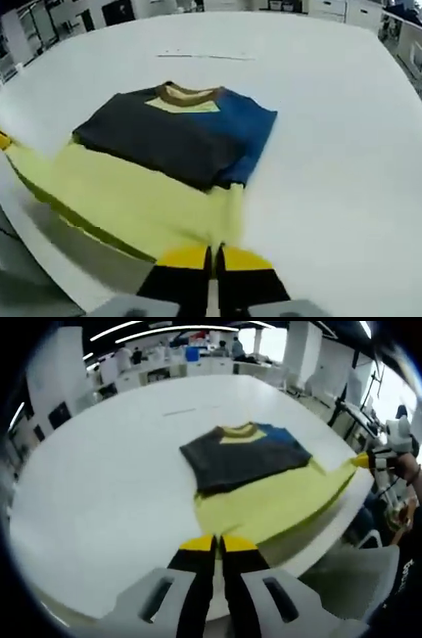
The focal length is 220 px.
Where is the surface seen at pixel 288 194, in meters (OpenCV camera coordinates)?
(0.091, 0.043, 0.240)

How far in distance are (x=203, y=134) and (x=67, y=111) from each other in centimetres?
38.4

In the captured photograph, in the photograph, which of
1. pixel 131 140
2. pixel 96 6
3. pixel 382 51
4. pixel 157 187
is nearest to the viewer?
pixel 157 187

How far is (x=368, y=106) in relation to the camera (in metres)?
0.325

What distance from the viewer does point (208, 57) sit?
1.700ft

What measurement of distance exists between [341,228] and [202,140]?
218 mm

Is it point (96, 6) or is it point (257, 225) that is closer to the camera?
point (257, 225)

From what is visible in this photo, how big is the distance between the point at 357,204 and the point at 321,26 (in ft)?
2.619

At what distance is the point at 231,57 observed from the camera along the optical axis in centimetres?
50.1

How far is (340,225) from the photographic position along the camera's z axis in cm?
20.2

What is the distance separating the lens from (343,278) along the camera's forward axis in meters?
0.163

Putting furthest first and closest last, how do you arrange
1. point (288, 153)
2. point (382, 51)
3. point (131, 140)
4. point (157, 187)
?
point (382, 51)
point (131, 140)
point (288, 153)
point (157, 187)

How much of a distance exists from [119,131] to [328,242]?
346 mm

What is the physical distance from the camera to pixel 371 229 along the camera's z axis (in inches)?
7.44

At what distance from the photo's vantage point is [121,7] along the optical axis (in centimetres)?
202.0

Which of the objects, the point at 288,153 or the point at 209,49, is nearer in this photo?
the point at 288,153

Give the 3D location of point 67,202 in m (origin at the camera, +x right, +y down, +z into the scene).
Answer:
(-0.135, 0.044, 0.170)

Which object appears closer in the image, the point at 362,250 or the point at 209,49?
the point at 362,250

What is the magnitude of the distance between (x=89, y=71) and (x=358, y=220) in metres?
0.796

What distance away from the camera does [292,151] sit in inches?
11.05

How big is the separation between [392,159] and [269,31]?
598 mm

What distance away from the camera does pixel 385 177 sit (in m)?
0.227

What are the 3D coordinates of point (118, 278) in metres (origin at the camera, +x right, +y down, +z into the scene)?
(-0.100, 0.132, 0.193)
